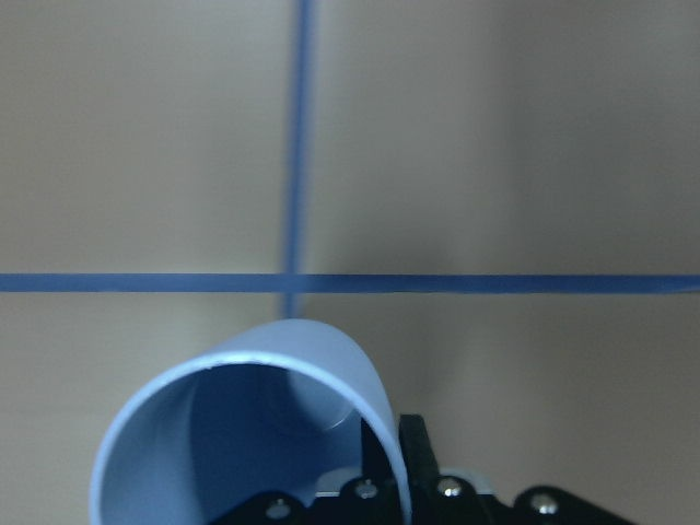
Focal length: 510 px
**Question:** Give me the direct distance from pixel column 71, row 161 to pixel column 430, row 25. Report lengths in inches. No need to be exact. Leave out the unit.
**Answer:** 8

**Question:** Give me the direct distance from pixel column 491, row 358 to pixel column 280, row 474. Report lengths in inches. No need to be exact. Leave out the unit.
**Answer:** 5

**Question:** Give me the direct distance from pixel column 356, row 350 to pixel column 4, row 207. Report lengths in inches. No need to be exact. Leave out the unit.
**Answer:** 9

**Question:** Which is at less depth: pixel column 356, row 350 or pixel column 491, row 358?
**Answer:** pixel column 356, row 350

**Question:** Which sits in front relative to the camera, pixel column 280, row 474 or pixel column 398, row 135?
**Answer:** pixel column 280, row 474

